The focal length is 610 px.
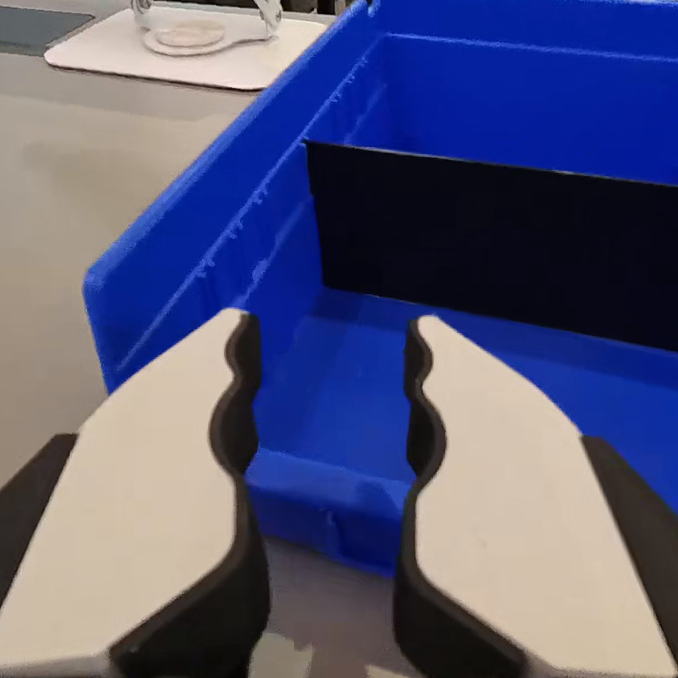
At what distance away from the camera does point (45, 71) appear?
21.02 inches

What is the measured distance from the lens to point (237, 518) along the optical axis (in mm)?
76

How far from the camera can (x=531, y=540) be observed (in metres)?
0.07

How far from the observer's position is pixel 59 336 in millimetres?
286

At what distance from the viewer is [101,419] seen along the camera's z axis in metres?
0.09

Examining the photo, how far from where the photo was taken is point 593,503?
0.263 feet

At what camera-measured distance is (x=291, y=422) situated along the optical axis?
24.3 cm

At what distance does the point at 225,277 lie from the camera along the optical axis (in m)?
0.21
